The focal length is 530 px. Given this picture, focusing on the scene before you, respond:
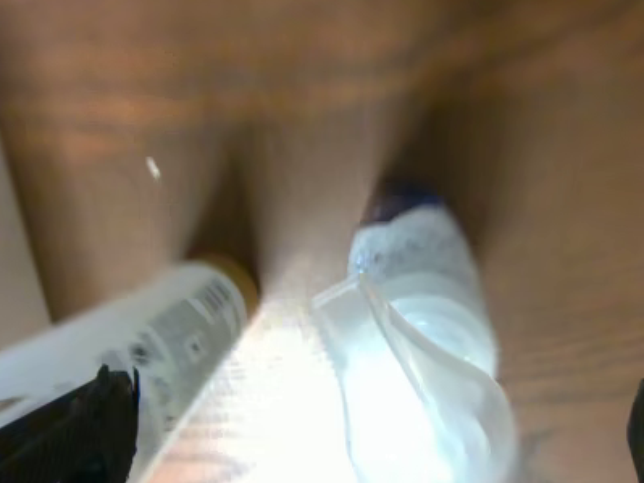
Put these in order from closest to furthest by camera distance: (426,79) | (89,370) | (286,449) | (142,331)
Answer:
(89,370), (142,331), (426,79), (286,449)

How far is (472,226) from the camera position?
0.833ft

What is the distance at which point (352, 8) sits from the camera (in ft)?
0.793

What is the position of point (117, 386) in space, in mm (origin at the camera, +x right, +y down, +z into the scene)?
(-36, 26, 98)

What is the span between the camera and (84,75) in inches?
10.47

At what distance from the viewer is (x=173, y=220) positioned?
0.275 metres

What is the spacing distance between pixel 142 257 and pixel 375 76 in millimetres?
149

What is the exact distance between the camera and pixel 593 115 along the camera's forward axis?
0.235 m

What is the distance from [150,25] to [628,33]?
0.741 feet

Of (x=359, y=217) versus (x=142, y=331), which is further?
(x=359, y=217)

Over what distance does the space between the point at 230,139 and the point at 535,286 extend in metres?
0.169

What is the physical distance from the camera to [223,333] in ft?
0.734

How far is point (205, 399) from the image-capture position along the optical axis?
0.293 m

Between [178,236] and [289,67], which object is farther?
[178,236]

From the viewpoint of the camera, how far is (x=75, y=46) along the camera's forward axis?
10.38 inches

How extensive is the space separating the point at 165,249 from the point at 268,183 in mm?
64

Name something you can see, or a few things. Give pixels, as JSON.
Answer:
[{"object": "pump bottle", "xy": [418, 340]}]

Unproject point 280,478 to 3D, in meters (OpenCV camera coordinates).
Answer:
(-0.022, 0.131, 0.296)
